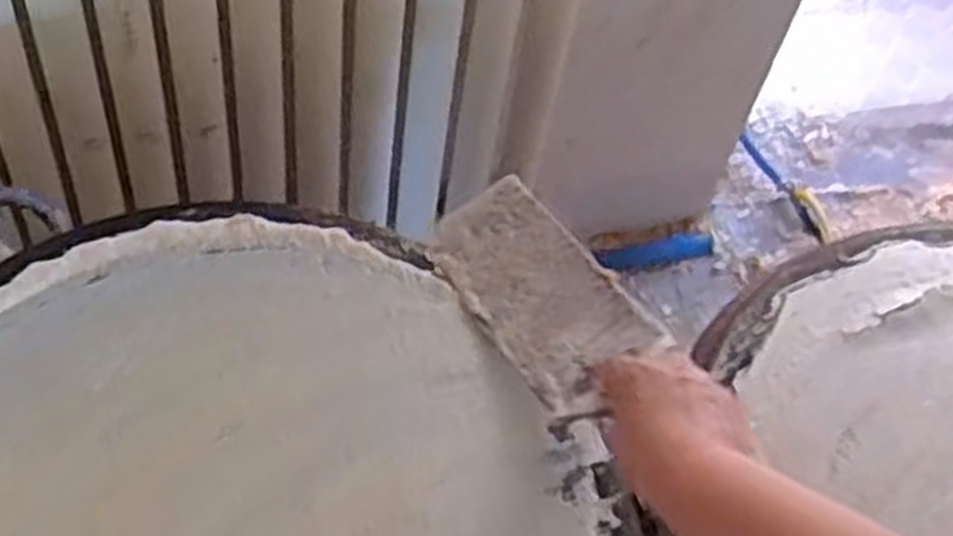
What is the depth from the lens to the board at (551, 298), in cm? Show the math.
Opposite edges: (434, 231), (604, 404)
Real span across the line of sight ~ 18.8 cm
Span in the image = sqrt((604 - 434)**2 + (404 - 231)**2) = 243 px
Focal length ~ 1000 px
Distance = focal length * real span / span in the image = 1000 * 18.8 / 243 = 77.4 cm
